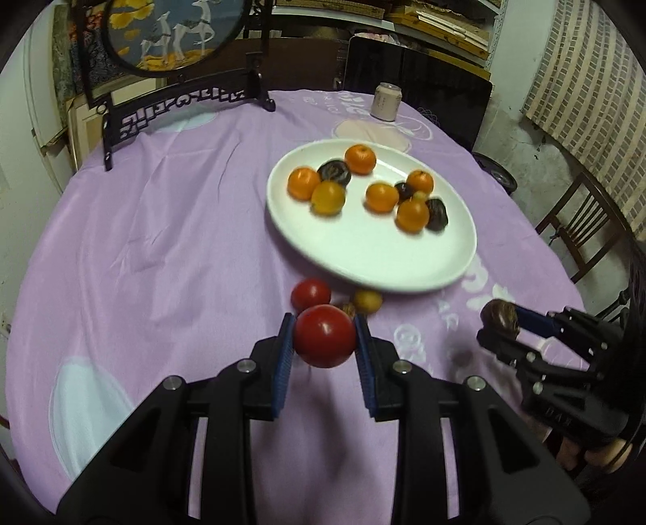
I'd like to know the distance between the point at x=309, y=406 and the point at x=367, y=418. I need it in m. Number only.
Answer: 0.046
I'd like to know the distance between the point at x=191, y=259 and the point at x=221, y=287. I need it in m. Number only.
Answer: 0.047
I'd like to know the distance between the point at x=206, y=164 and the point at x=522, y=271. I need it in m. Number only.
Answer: 0.494
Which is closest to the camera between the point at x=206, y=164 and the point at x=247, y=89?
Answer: point at x=206, y=164
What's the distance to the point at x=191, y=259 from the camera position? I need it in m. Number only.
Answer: 0.222
